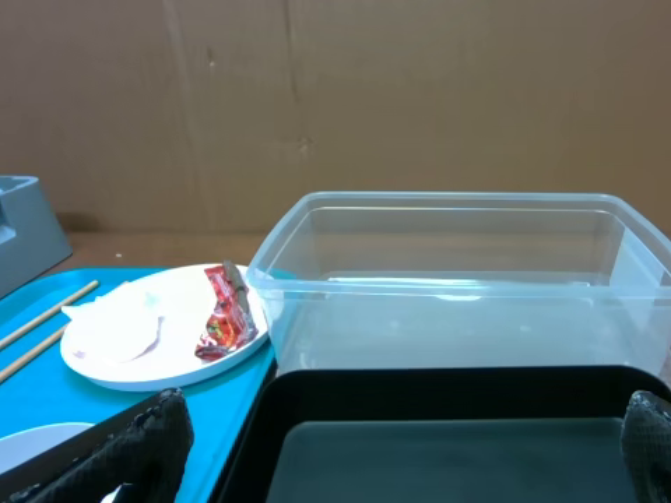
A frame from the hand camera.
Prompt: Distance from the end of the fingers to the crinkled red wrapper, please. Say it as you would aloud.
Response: Thirteen inches

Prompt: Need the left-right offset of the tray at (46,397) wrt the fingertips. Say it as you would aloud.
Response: Eleven inches to the left

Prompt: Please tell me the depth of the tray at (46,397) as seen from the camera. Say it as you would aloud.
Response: Fourteen inches

